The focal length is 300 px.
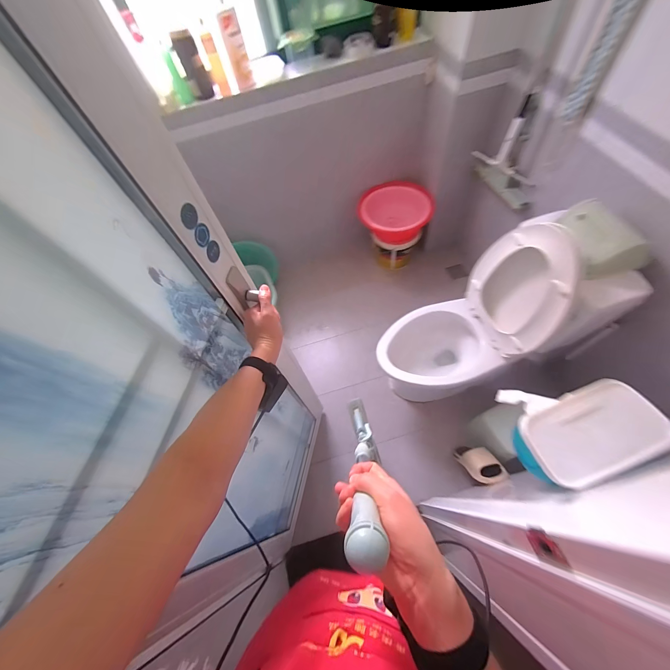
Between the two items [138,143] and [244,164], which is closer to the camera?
[138,143]

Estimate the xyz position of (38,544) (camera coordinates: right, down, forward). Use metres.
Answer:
(-0.273, 0.193, 0.273)

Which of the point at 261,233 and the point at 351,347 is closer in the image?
the point at 351,347

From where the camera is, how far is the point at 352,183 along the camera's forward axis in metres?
1.858

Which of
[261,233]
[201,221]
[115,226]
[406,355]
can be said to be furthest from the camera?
[261,233]

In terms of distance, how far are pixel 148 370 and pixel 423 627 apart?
1.279ft

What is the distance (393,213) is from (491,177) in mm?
449

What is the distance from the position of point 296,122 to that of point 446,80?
0.735 meters

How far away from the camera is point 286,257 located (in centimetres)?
203.0

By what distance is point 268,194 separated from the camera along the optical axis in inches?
68.58

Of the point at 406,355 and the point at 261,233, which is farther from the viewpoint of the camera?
the point at 261,233

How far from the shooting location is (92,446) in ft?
1.031

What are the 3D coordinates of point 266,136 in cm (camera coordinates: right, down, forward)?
(-34.8, -100.9, 151.0)

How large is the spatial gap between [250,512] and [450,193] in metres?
1.716

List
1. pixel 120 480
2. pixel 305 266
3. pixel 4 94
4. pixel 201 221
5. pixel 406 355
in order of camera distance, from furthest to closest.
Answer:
pixel 305 266 → pixel 406 355 → pixel 201 221 → pixel 120 480 → pixel 4 94

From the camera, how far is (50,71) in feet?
0.760

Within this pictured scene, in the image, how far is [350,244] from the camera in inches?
82.28

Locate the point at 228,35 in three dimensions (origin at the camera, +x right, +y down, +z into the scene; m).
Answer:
(-0.346, -0.974, 0.966)

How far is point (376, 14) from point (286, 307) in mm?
1464

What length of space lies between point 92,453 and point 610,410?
0.779m

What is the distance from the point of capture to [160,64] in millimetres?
1009

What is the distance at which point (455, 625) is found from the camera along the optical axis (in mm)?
248

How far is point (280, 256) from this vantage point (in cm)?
200.4
